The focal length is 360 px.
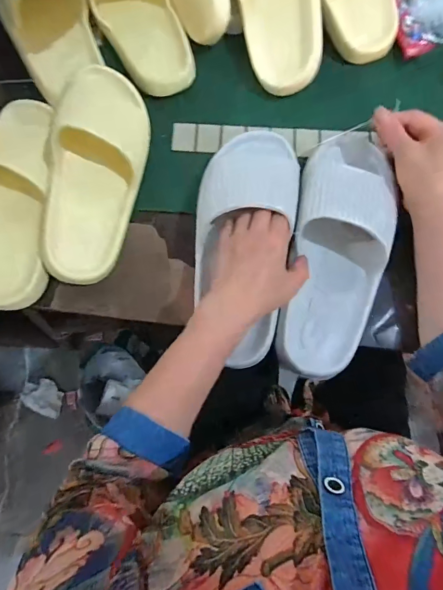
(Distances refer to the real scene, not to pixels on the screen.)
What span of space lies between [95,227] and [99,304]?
0.288 feet

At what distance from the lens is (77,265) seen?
397 millimetres

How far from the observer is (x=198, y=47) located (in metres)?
0.477

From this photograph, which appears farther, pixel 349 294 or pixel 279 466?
pixel 349 294

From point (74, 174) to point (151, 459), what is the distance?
0.305 meters

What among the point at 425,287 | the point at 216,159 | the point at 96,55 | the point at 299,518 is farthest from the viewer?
the point at 96,55

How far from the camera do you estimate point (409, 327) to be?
1.305ft

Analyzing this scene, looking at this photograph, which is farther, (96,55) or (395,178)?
(96,55)

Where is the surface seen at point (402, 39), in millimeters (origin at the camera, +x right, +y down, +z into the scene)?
(229, -324, 458)

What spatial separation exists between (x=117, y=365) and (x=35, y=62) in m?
0.482

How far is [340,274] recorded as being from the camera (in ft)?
1.304

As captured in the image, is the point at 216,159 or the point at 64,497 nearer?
the point at 64,497

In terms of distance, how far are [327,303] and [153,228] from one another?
0.220 meters

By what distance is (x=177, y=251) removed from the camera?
1.418ft

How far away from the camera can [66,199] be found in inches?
15.63

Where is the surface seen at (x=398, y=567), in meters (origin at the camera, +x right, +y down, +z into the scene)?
(0.096, 0.147, 0.196)

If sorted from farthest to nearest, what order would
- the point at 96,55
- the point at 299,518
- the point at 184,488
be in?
1. the point at 96,55
2. the point at 184,488
3. the point at 299,518

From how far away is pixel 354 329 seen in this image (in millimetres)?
383

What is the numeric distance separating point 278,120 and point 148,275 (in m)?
0.257

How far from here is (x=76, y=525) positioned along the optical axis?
253mm

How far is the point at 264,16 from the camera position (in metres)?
0.440

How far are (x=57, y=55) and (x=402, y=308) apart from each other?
513 mm

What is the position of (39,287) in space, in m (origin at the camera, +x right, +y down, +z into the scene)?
(-0.210, -0.009, 0.418)
